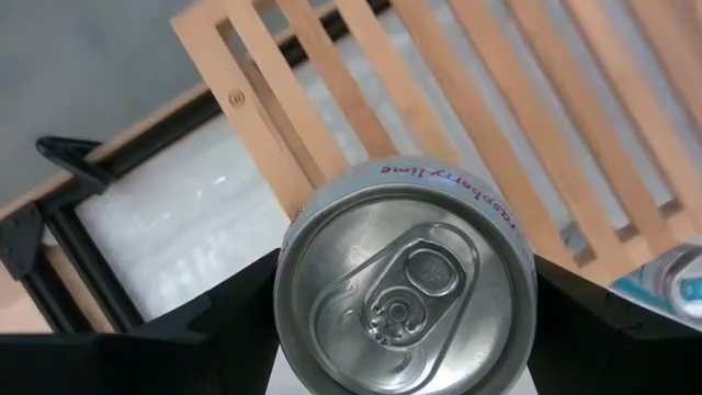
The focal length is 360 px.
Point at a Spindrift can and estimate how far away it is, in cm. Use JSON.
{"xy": [406, 280], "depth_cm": 8.1}
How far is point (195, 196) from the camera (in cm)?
37.1
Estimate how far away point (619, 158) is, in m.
0.194
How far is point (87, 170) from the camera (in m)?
0.347
